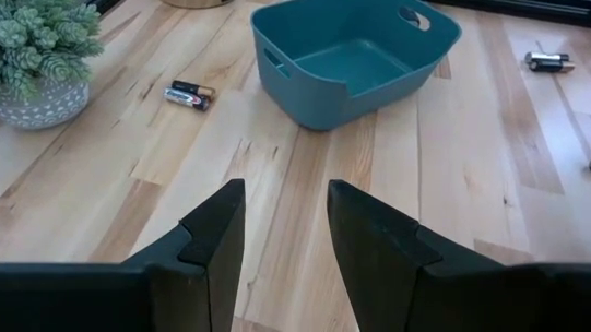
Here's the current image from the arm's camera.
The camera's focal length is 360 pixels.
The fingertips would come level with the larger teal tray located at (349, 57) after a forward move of 36.8 cm.
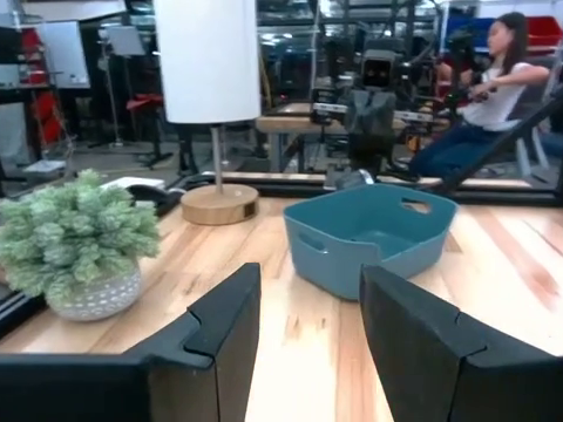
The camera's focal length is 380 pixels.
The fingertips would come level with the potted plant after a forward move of 20.9 cm.
